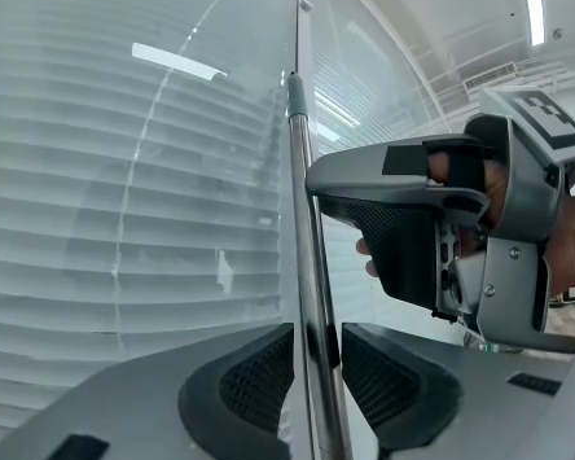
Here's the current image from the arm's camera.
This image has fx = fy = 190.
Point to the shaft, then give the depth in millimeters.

[316, 287], 109mm

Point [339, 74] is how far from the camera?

377mm

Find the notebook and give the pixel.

notebook not found

